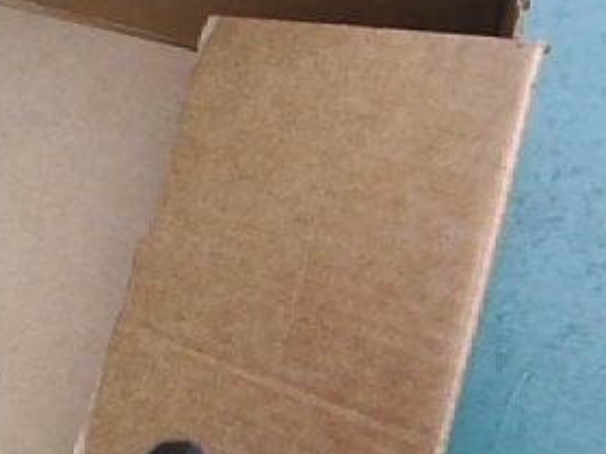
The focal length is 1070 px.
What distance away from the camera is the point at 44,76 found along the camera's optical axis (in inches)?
13.31

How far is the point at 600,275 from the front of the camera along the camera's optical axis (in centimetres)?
31.7

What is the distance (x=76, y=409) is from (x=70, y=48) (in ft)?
0.359

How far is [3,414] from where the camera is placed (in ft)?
1.069

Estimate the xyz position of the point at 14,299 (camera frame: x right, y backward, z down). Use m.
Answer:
(-0.085, -0.331, 0.022)

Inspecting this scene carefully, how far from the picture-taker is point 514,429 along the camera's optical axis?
0.314 metres

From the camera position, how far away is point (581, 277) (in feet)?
1.041

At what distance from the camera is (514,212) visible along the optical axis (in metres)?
0.321

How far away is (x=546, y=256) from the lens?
31.9 centimetres

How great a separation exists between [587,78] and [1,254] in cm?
18.6

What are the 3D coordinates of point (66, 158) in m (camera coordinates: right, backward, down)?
(-0.071, -0.335, -0.021)

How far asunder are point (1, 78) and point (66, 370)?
91mm

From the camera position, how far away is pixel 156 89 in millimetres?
335

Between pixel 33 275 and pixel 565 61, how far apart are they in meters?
0.174

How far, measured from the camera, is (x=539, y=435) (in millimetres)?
313

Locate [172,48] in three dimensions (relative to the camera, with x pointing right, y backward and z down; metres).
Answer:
(-0.040, -0.337, -0.055)
